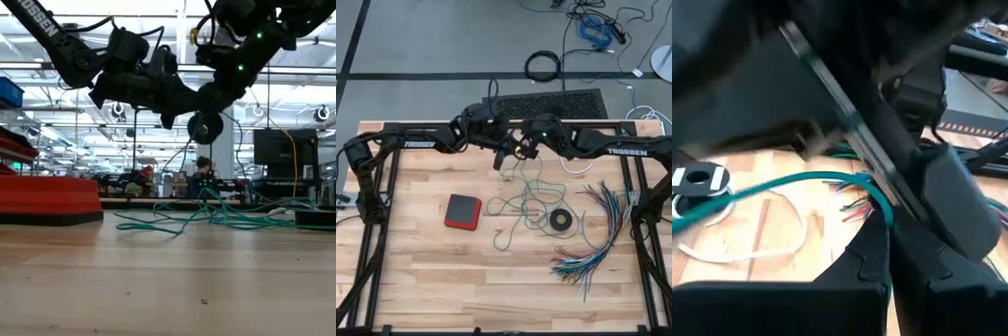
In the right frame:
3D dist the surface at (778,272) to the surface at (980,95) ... 153.7 in.
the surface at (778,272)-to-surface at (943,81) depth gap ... 5.7 in.
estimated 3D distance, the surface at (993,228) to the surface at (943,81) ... 16.5 in.
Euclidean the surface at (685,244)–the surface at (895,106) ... 13.7 in.
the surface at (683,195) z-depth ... 13.2 in.
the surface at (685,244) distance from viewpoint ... 12.6 in.
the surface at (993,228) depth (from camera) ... 3.3 in.
